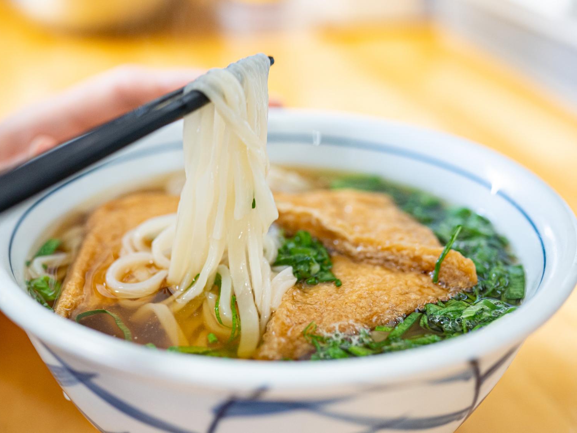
closer to viewer the green onion garnish located at (445,253) vs the black chopsticks located at (64,160): The black chopsticks.
